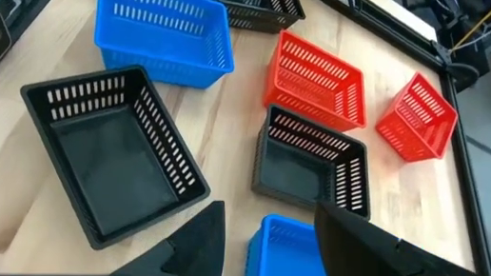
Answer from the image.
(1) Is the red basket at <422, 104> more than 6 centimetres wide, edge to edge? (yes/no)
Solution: Yes.
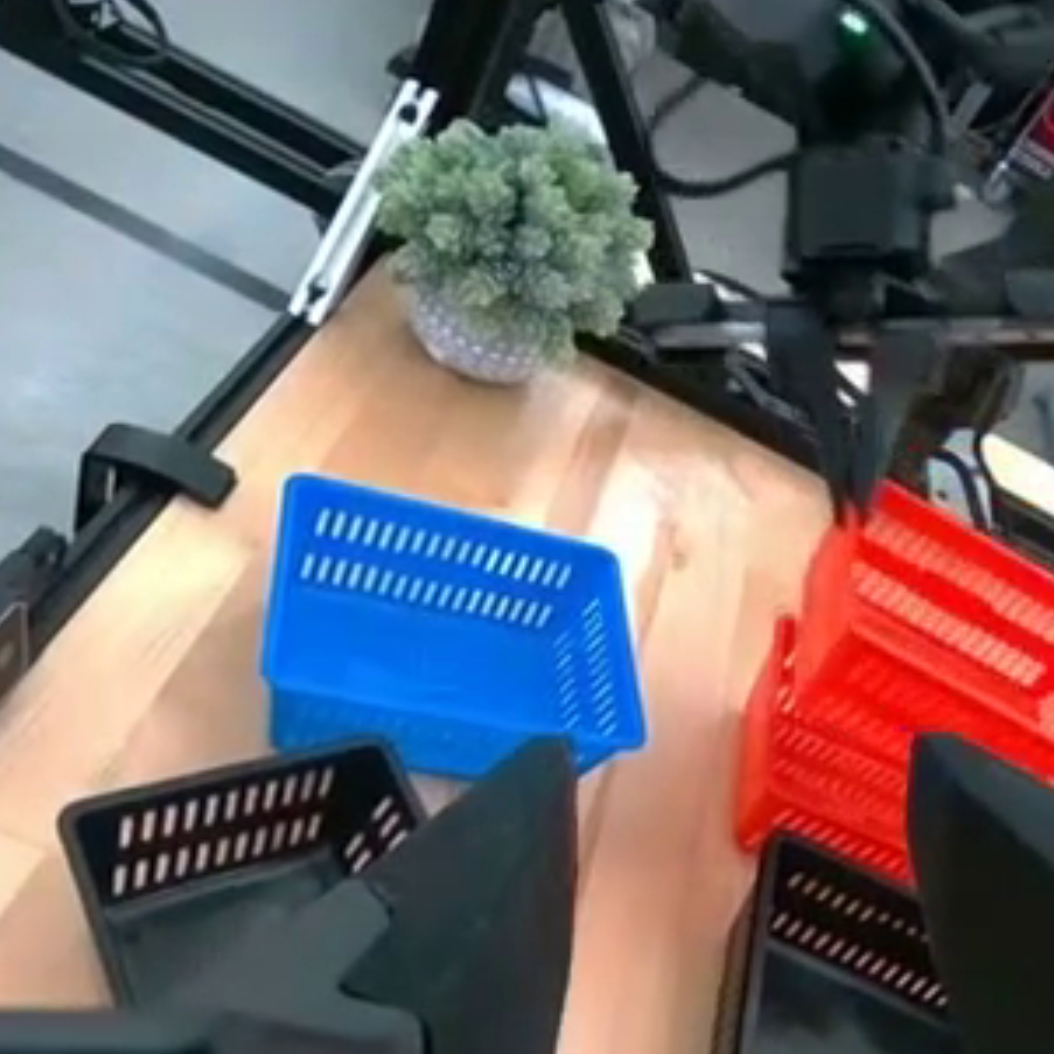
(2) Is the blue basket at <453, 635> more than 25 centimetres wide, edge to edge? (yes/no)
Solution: No.
